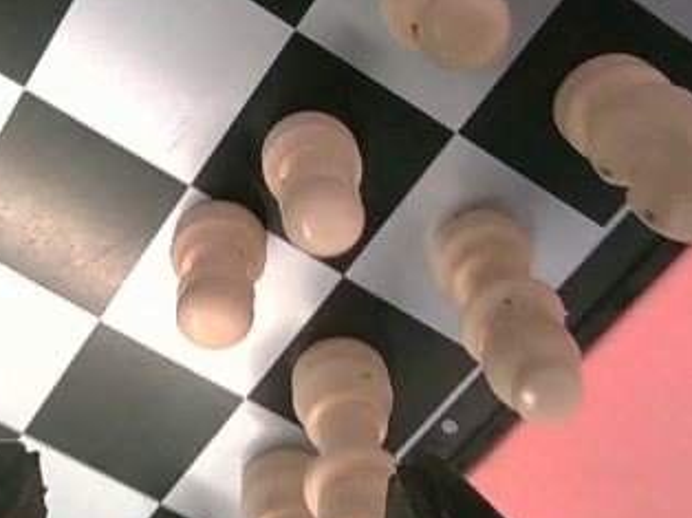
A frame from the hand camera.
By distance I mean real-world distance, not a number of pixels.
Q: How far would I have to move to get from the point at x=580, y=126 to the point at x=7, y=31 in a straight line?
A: 9.0 centimeters
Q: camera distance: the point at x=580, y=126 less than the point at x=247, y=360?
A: yes
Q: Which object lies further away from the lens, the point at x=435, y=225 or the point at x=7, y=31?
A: the point at x=435, y=225
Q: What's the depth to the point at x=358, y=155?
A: 13.7 centimeters
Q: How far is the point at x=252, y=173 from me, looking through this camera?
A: 14.4 centimeters
